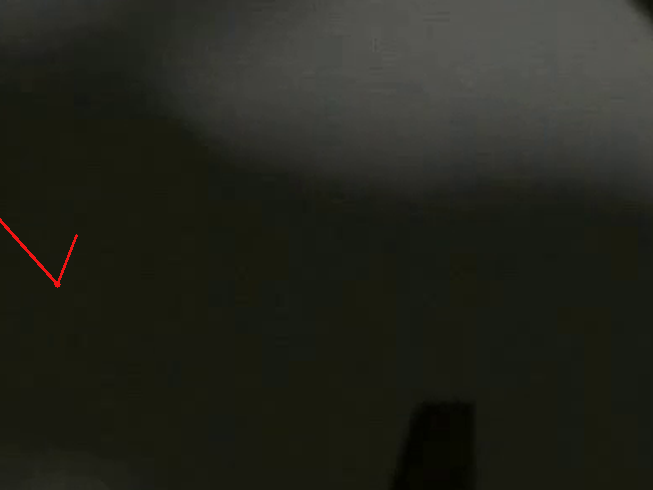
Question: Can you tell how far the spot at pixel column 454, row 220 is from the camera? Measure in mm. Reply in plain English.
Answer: The picture puts the spot at pixel column 454, row 220 at a depth of 197 millimetres.

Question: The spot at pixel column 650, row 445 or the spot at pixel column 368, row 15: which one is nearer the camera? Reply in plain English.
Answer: When the spot at pixel column 650, row 445 and the spot at pixel column 368, row 15 are compared by distance to the camera, the closer is the spot at pixel column 368, row 15.

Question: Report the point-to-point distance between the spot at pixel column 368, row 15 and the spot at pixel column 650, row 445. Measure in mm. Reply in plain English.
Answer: The 3D distance between the spot at pixel column 368, row 15 and the spot at pixel column 650, row 445 comes to 96 millimetres.

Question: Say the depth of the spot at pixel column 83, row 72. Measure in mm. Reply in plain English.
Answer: The z-distance from the camera to the spot at pixel column 83, row 72 is 193 millimetres.

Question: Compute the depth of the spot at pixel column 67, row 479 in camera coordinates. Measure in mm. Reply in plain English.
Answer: In this image, the depth of the spot at pixel column 67, row 479 is roughly 246 millimetres.

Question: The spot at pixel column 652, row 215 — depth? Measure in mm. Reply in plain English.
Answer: The distance from the camera to the spot at pixel column 652, row 215 is 191 millimetres.

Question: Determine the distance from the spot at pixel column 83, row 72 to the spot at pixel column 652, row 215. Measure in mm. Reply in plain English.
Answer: The spot at pixel column 652, row 215 lies at a distance from the spot at pixel column 83, row 72 of about 88 millimetres.

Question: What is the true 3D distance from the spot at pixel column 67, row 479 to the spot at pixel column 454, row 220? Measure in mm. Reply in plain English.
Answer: The vector from the spot at pixel column 67, row 479 to the spot at pixel column 454, row 220 has a length of 97 millimetres.

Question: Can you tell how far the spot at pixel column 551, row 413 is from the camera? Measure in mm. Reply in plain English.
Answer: By my estimate, the spot at pixel column 551, row 413 is 218 millimetres from the camera.

